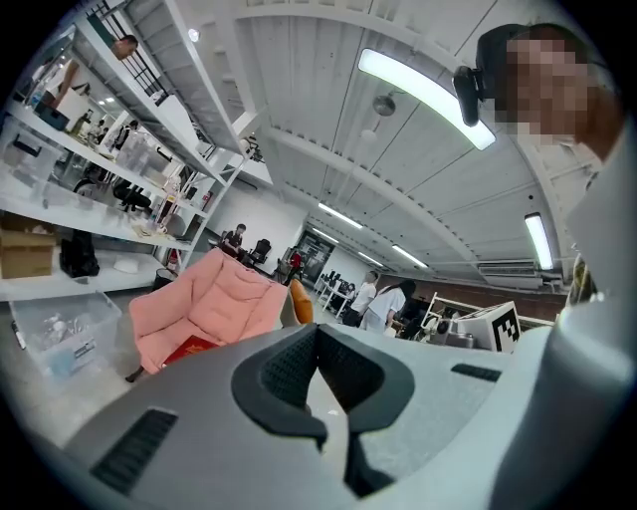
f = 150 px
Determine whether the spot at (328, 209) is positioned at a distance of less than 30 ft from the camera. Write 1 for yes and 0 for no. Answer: 1
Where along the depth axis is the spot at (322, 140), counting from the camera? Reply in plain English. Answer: Roughly 6.9 ft.
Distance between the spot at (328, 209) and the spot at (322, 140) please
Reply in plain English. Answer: They're about 5.3 ft apart.
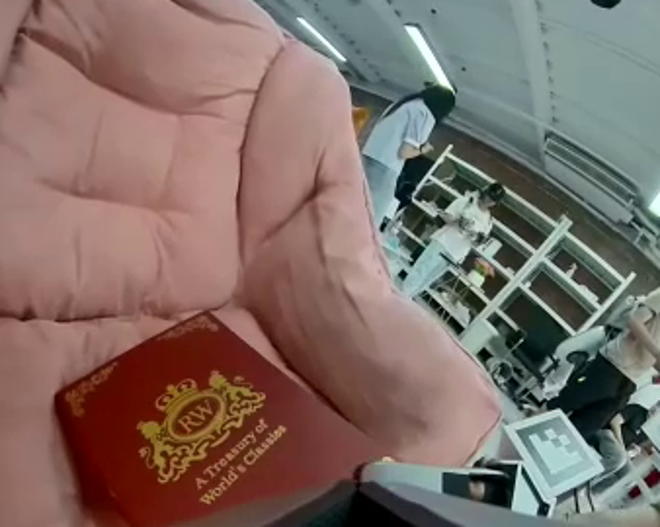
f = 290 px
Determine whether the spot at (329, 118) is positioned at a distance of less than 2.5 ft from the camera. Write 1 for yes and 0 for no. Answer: 1
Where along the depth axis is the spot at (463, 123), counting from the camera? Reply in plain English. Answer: Roughly 15.3 ft.
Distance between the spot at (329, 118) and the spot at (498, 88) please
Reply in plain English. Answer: They're about 13.7 ft apart.
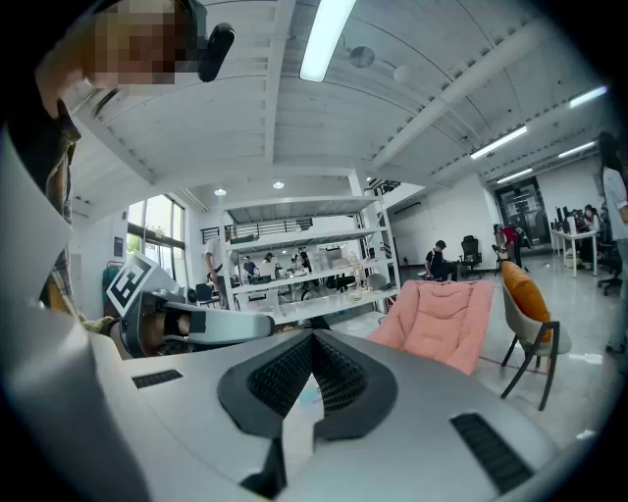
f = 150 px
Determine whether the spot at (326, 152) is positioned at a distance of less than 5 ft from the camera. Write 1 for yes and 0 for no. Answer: 0
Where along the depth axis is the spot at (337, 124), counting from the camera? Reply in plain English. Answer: Roughly 5.3 ft.
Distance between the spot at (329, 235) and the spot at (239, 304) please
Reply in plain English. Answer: They're about 4.0 ft apart.
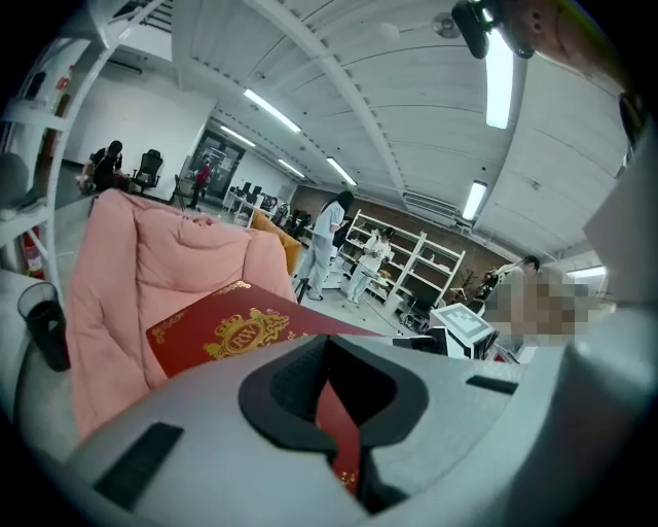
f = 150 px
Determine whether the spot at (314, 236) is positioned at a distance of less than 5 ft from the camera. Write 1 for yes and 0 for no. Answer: 0
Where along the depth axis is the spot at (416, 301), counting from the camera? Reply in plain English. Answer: Roughly 10.2 ft.
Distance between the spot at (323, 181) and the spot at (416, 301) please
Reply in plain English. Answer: They're about 14.8 ft apart.
